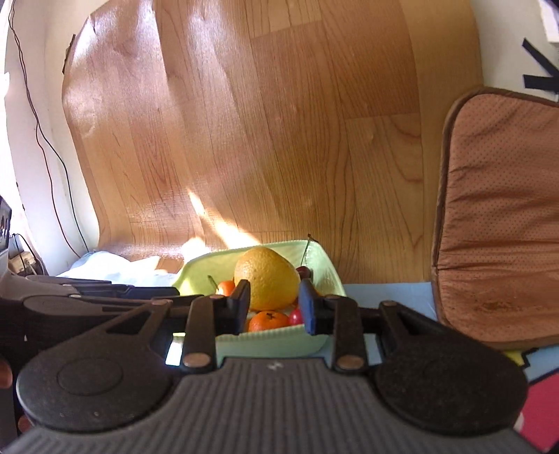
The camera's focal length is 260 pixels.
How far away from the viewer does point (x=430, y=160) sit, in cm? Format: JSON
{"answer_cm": 26.0}
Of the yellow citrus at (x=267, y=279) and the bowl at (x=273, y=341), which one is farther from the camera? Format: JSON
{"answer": "yellow citrus"}
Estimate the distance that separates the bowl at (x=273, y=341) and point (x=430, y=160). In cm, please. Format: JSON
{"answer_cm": 25.8}
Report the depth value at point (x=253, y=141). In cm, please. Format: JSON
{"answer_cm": 31.9}
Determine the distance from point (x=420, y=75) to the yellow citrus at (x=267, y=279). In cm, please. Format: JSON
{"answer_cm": 26.3}
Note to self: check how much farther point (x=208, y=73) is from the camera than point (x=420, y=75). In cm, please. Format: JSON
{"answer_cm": 8.7}
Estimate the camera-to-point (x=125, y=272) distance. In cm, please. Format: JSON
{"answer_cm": 41.9}
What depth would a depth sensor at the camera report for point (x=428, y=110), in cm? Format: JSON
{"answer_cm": 23.2}
